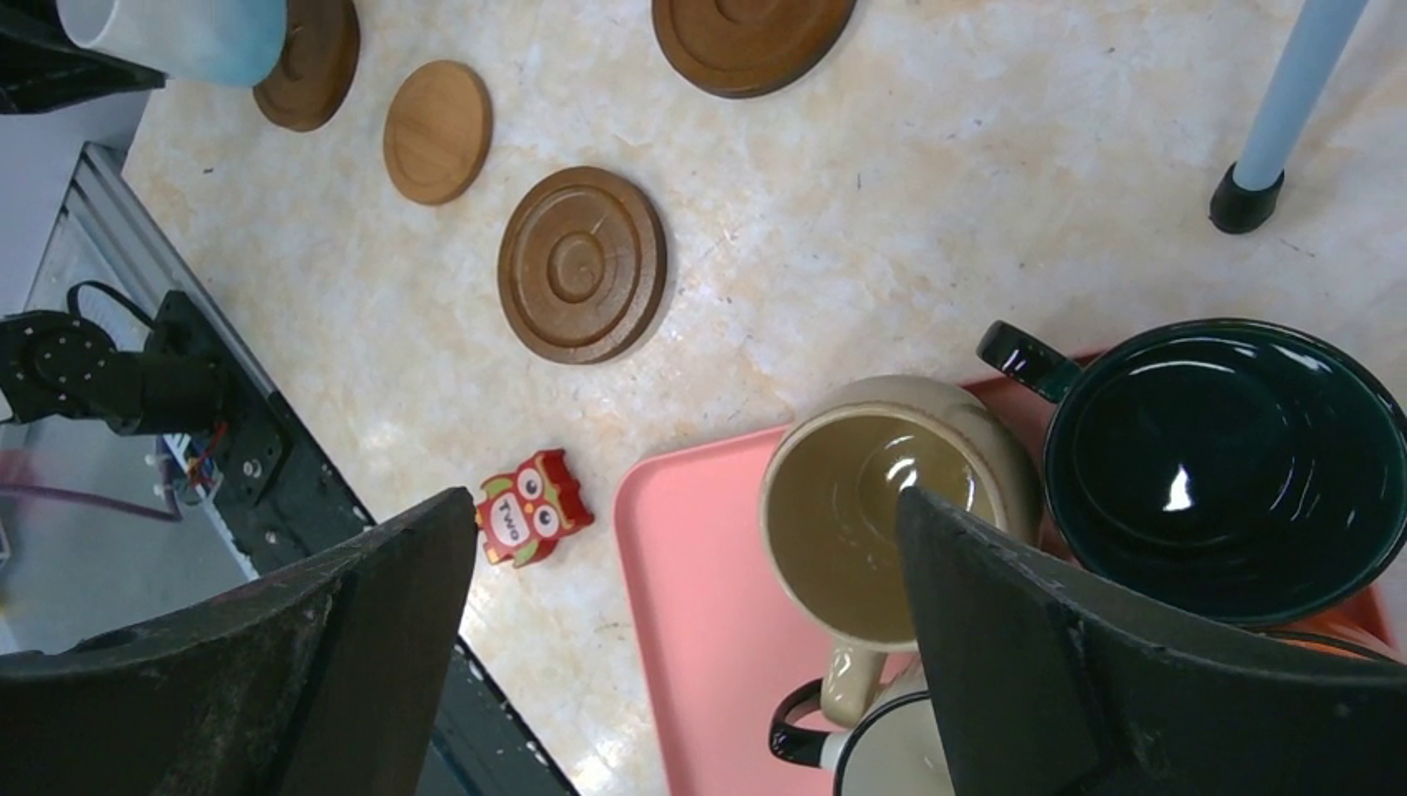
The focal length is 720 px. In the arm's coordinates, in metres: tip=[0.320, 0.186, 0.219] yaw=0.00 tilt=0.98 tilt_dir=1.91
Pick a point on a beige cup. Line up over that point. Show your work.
Beige cup: at (901, 431)
Going straight down, the gripper lands at: (850, 468)
Gap right in the image ≈ 0.021 m
Gap up in the image ≈ 0.014 m
Image right, in the arm's axes = (cos(yaw), sin(yaw)) = (cos(0.00), sin(0.00)) = (1.000, 0.000)
Image up, in the arm's axes = (-sin(yaw), cos(yaw)) = (0.000, 1.000)
Move = gap right × image right + gap up × image up = 0.021 × (1.000, 0.000) + 0.014 × (0.000, 1.000) = (0.021, 0.014) m
New position = tip + move = (0.320, 0.186) + (0.021, 0.014) = (0.341, 0.200) m
Distance to move = √(0.021² + 0.014²) = 0.025 m
Lined up before the move (within 0.02 m)? 0.025 ≥ 0.02, so no
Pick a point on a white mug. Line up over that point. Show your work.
White mug: at (886, 758)
Going straight down, the gripper lands at: (850, 468)
Gap right in the image ≈ 0.020 m
Gap up in the image ≈ -0.094 m
Image right, in the arm's axes = (cos(yaw), sin(yaw)) = (cos(0.00), sin(0.00)) = (1.000, 0.000)
Image up, in the arm's axes = (-sin(yaw), cos(yaw)) = (0.000, 1.000)
Move = gap right × image right + gap up × image up = 0.020 × (1.000, 0.000) + (-0.094) × (0.000, 1.000) = (0.020, -0.094) m
New position = tip + move = (0.320, 0.186) + (0.020, -0.094) = (0.340, 0.092) m
Distance to move = √(0.020² + (-0.094)²) = 0.096 m
Lined up before the move (within 0.02 m)? 0.096 ≥ 0.02, so no
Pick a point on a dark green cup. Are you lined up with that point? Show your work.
Dark green cup: at (1228, 431)
Going straight down, the gripper lands at: (850, 468)
Gap right in the image ≈ 0.130 m
Gap up in the image ≈ 0.015 m
Image right, in the arm's axes = (cos(yaw), sin(yaw)) = (cos(0.00), sin(0.00)) = (1.000, 0.000)
Image up, in the arm's axes = (-sin(yaw), cos(yaw)) = (0.000, 1.000)
Move = gap right × image right + gap up × image up = 0.130 × (1.000, 0.000) + 0.015 × (0.000, 1.000) = (0.130, 0.015) m
New position = tip + move = (0.320, 0.186) + (0.130, 0.015) = (0.450, 0.201) m
Distance to move = √(0.130² + 0.015²) = 0.131 m
Lined up (within 0.02 m)? 0.131 ≥ 0.02, so no
